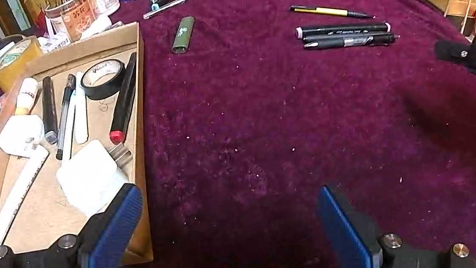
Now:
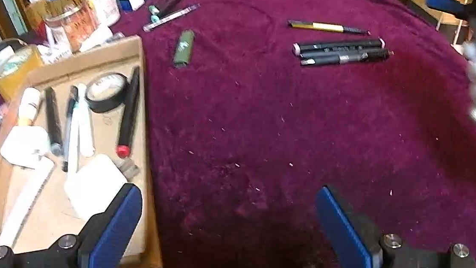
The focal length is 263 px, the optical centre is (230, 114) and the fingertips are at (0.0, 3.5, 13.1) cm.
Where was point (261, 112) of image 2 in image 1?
[262, 96]
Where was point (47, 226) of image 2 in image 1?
[40, 216]
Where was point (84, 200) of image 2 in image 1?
[77, 190]
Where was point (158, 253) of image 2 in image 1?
[150, 243]
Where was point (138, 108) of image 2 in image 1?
[134, 93]
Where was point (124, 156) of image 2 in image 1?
[118, 142]
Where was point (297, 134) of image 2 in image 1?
[300, 118]
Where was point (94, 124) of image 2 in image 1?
[90, 111]
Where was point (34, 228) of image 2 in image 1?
[27, 218]
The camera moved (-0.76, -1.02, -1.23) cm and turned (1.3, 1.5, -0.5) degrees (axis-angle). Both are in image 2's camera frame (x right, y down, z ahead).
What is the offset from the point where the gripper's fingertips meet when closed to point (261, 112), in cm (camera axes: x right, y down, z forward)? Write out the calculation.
Same point in image 1: (262, 96)
Lens distortion: small
Without the rotation = (262, 96) rotated by (-1.3, -1.5, 0.5) degrees = (255, 102)
Shift in y = 102 - 112 = -10 px
Pixels from centre = 102 - 114 = -12 px
Depth = (focal length · move down - pixels from centre · move ahead) / shift = (263 · (-1.02) - (-12) · (-1.23)) / (-10) = (-268.26 - 14.76) / (-10) = -283.02 / (-10) = 28.3 cm
Right of the camera = (x - centre x) · depth / focal length = (261 - 230) · 28.3 / 263 = 3.3 cm
Down from the camera = (y - centre y) · depth / focal length = (112 - 114) · 28.3 / 263 = -0.2 cm
Offset = (right, down, depth) - fingertips = (3.3, -0.2, 28.3) - (0.0, 3.5, 13.1) = (3.3, -3.7, 15.2) cm
Between the fingers? no
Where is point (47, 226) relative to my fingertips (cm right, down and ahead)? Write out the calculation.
Same point in image 1: (40, 216)
Lens distortion: too large to triangulate
Depth by eye ≈ 18.8 cm
Right of the camera ≈ -17.4 cm
Down from the camera ≈ 10.7 cm
Offset = (right, down, depth) - fingertips = (-17.4, 10.7, 18.8) - (0.0, 3.5, 13.1) = (-17.4, 7.2, 5.7) cm
Between the fingers? no
